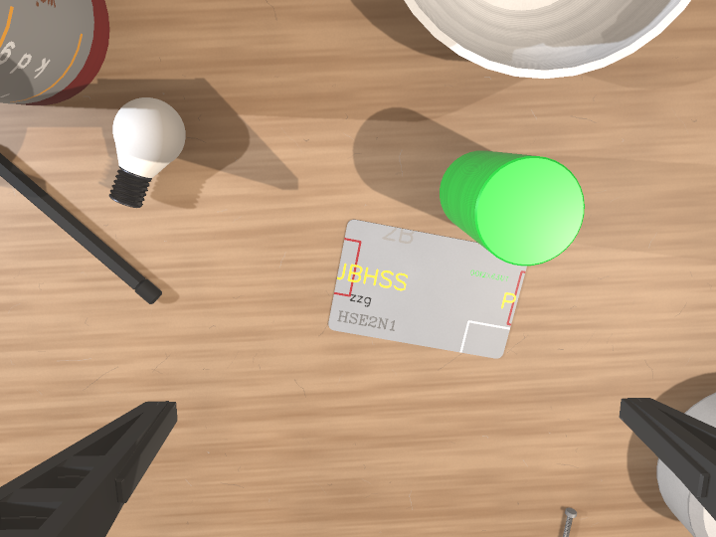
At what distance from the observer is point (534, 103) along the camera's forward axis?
241 millimetres

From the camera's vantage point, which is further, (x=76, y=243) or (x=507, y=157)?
(x=76, y=243)

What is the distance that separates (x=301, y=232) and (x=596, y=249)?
13.7 cm

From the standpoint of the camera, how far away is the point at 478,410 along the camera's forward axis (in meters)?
0.275

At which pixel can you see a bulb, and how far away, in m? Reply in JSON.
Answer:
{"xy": [144, 146], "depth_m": 0.215}

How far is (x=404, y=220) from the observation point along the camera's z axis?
25.1 cm

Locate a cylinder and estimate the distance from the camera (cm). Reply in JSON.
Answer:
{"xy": [514, 204], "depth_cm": 18.0}

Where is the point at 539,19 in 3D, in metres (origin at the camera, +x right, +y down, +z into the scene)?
(0.074, -0.102, 0.226)

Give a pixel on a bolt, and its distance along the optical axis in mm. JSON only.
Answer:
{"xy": [570, 516], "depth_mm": 284}

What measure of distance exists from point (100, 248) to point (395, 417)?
15.9 cm

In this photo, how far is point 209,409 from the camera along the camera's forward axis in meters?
0.271

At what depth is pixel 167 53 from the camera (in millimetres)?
232

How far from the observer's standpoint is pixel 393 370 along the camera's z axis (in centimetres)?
26.9

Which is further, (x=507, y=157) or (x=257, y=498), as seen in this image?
(x=257, y=498)

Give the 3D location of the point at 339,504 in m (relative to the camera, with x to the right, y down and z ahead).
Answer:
(-0.010, 0.122, 0.285)

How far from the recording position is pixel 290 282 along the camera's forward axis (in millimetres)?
257

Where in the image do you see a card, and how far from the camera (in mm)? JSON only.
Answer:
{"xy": [424, 290], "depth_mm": 259}

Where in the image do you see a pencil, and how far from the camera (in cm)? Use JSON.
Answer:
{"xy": [78, 231], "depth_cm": 24.1}

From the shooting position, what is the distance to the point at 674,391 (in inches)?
10.83

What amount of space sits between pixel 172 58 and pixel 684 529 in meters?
0.346

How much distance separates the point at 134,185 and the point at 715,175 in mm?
255

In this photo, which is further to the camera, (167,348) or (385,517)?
(385,517)
